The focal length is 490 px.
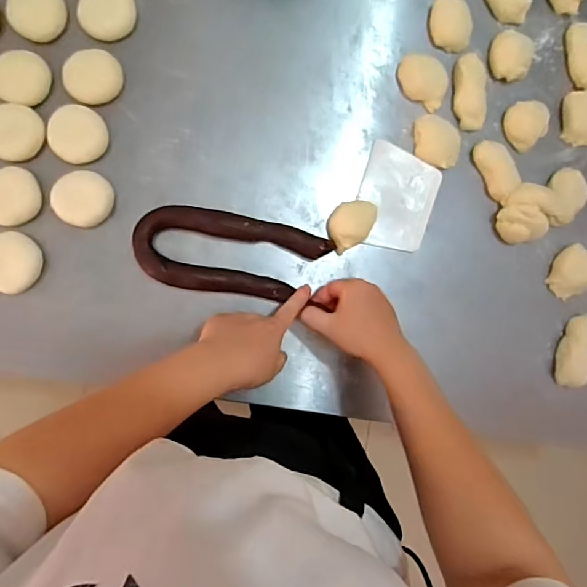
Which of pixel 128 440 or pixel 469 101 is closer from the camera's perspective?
pixel 128 440

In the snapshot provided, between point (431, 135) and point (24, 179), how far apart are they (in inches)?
19.14

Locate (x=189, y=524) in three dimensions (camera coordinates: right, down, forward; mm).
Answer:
(-54, 120, 260)

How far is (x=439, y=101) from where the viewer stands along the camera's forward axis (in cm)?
59.4

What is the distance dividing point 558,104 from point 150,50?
529mm

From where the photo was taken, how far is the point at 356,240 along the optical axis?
0.589m

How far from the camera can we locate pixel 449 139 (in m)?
0.592

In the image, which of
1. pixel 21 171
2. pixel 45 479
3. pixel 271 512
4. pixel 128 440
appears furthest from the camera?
pixel 21 171

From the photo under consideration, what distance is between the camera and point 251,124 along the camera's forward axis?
0.583m

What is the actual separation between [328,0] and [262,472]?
576mm

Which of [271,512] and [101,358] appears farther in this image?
[101,358]

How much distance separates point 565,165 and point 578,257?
136 millimetres

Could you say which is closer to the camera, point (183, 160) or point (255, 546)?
point (255, 546)

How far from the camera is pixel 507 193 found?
60.7cm

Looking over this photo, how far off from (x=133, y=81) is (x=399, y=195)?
0.354m

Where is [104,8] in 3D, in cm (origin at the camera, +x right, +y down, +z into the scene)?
(-22.1, -33.3, 54.9)

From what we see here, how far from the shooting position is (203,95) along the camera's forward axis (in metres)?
0.576

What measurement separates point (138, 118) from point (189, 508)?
0.462 meters

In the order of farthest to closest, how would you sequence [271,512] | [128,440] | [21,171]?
[21,171]
[128,440]
[271,512]

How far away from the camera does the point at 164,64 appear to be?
0.571m

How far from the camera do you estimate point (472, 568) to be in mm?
379

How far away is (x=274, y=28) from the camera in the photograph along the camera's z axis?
0.579m

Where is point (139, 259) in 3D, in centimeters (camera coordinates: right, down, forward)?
(-17.8, -4.0, 56.0)
